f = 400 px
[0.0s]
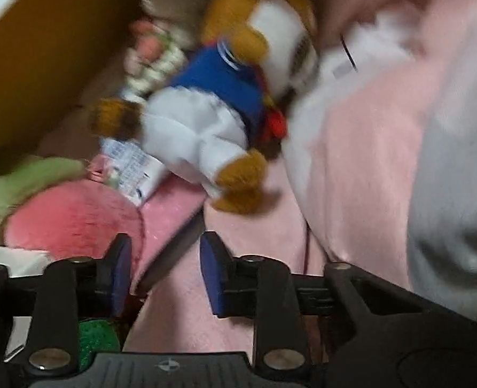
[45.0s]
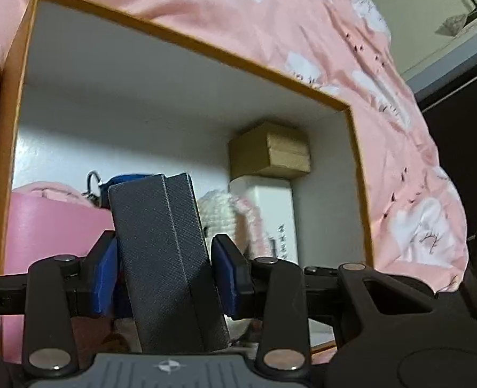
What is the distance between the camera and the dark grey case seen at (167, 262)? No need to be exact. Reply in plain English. From where the picture was taken, the dark grey case seen at (167, 262) is about 139 millimeters away.
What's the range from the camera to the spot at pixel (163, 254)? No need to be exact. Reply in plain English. The spot at pixel (163, 254) has a depth from the camera of 139 millimeters.
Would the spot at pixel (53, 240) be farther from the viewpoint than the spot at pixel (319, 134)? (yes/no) No.
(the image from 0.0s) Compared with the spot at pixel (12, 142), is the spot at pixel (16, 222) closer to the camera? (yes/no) Yes.
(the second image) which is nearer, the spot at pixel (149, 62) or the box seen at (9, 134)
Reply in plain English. Measured from the camera, the closer of the spot at pixel (149, 62) and the box seen at (9, 134) is the box seen at (9, 134).
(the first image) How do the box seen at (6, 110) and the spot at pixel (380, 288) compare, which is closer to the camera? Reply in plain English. The nearer to the camera, of the box seen at (6, 110) and the spot at pixel (380, 288), is the spot at pixel (380, 288).
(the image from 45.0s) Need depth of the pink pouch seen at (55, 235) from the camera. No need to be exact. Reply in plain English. Along the camera's viewing axis, the pink pouch seen at (55, 235) is 218 millimeters out.
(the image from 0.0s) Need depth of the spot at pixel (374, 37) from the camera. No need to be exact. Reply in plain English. Relative to the camera, the spot at pixel (374, 37) sits at a depth of 232 millimeters.
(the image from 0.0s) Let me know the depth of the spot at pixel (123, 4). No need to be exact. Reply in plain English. Along the camera's viewing axis, the spot at pixel (123, 4) is 246 millimeters out.
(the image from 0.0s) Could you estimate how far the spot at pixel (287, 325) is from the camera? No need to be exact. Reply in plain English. The spot at pixel (287, 325) appears at a camera distance of 77 millimeters.
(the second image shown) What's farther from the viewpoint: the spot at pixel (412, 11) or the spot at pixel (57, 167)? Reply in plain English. Depth comparison of the spot at pixel (412, 11) and the spot at pixel (57, 167): the farther is the spot at pixel (412, 11).
